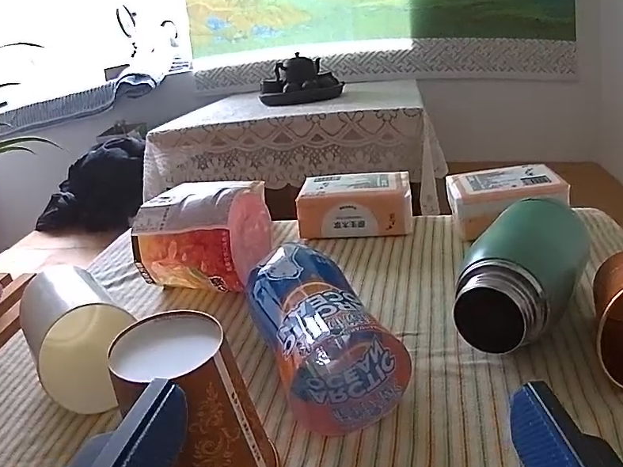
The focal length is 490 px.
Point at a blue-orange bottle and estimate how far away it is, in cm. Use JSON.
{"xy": [329, 339], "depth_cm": 22.8}
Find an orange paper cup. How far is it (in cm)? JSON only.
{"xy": [203, 426], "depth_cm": 18.5}
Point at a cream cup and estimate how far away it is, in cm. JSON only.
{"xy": [72, 339], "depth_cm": 25.0}
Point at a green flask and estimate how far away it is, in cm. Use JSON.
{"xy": [519, 275], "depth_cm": 27.0}
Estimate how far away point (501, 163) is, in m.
1.796
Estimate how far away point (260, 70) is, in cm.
173.8
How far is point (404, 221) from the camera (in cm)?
47.8
